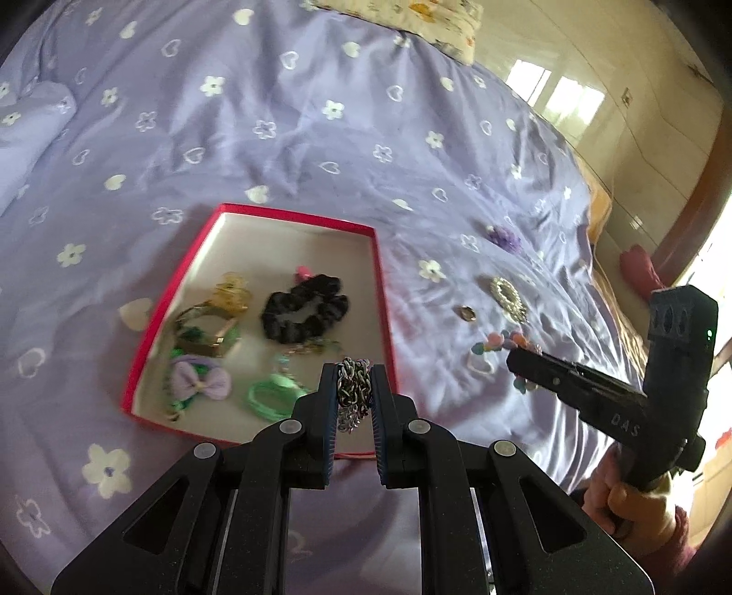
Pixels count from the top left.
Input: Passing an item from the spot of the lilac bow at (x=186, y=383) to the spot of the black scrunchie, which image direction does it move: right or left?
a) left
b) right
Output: b)
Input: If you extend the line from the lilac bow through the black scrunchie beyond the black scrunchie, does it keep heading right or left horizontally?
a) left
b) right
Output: b)
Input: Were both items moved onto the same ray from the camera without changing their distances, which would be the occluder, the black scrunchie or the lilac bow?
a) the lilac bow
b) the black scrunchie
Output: a)
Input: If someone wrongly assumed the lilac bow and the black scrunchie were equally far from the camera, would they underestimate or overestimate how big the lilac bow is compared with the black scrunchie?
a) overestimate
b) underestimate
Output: a)
